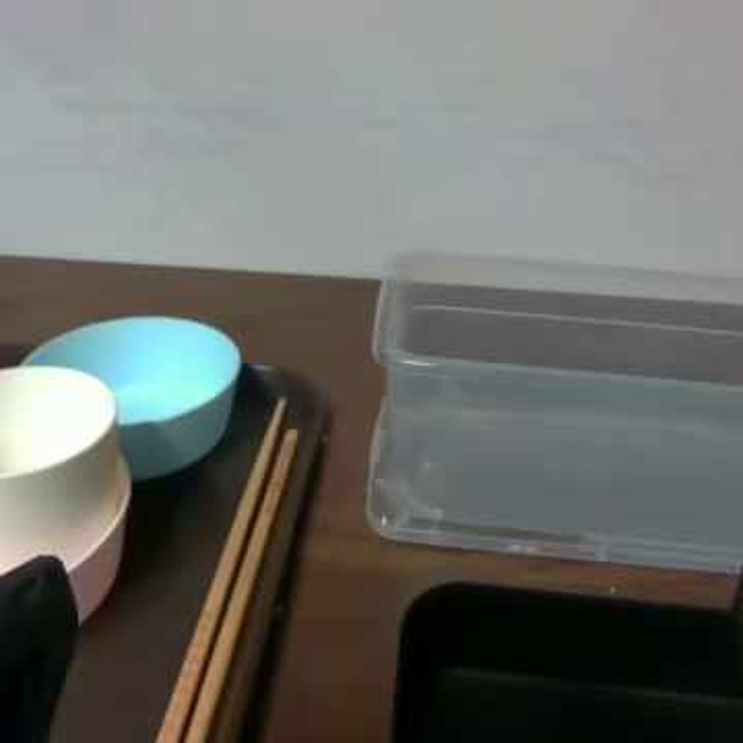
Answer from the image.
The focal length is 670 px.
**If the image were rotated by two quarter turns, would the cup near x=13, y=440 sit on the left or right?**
right

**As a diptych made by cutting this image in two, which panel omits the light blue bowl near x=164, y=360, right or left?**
right

